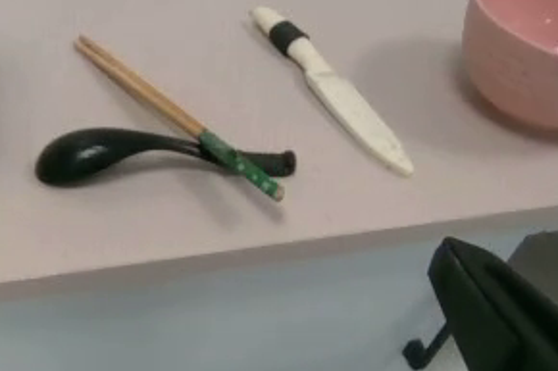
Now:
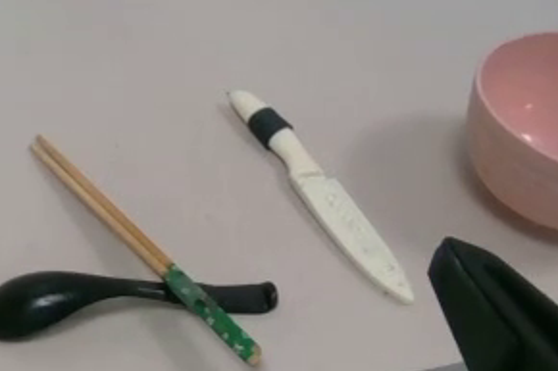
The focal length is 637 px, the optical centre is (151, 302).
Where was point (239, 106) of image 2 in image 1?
[261, 20]
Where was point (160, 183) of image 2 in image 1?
[191, 77]
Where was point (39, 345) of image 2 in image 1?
[85, 190]
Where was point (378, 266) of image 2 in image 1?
[382, 144]
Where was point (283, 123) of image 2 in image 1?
[300, 33]
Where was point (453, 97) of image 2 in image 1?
[446, 23]
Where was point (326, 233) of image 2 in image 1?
[337, 121]
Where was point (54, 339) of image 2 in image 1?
[101, 186]
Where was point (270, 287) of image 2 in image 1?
[290, 155]
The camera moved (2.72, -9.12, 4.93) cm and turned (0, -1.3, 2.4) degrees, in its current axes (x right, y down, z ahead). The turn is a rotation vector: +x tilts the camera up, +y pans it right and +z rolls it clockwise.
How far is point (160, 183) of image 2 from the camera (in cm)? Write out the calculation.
Match in image 1: (191, 77)
Lens distortion: small
Corrected for the turn = (191, 77) rotated by (0, 1.3, -2.4) degrees = (196, 75)
Disparity in y = 75 − 183 = -108 px
Pixels from centre = 75 − 302 = -227 px
Depth = (focal length × move down − pixels from centre × move ahead) / disparity = (637 × (-9.12) − (-227) × 4.93) / (-108) = (-5809.44 − (-1119.11)) / (-108) = -4690.33 / (-108) = 43.4 cm
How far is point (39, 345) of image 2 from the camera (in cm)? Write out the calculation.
Match in image 1: (85, 190)
Lens distortion: small
Corrected for the turn = (85, 190) rotated by (0, 1.3, -2.4) degrees = (95, 193)
Disparity in y = 193 − 345 = -152 px
Pixels from centre = 193 − 302 = -109 px
Depth = (focal length × move down − pixels from centre × move ahead) / disparity = (637 × (-9.12) − (-109) × 4.93) / (-152) = (-5809.44 − (-537.37)) / (-152) = -5272.07 / (-152) = 34.7 cm
